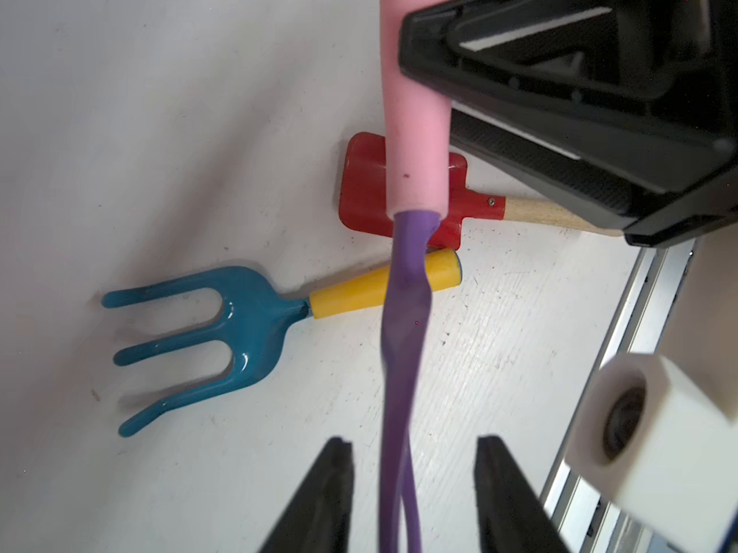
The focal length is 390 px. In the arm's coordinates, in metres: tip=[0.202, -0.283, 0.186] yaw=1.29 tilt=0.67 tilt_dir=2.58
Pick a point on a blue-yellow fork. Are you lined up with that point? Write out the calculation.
Blue-yellow fork: at (204, 338)
Spot straight below the gripper: (361, 355)
Offset right in the image ≈ -0.098 m
Offset up in the image ≈ 0.013 m
Image right, in the arm's axes = (cos(yaw), sin(yaw)) = (cos(1.29), sin(1.29)) = (0.277, 0.961)
Image up, in the arm's axes = (-sin(yaw), cos(yaw)) = (-0.961, 0.277)
Move = offset right × image right + offset up × image up = -0.098 × (0.277, 0.961) + 0.013 × (-0.961, 0.277) = (-0.040, -0.091) m
Target = tip + move = (0.202, -0.283) + (-0.040, -0.091) = (0.162, -0.374) m
Length of the move = √((-0.040)² + (-0.091)²) = 0.099 m
Lined up (within 0.02 m)? 0.099 ≥ 0.02, so no
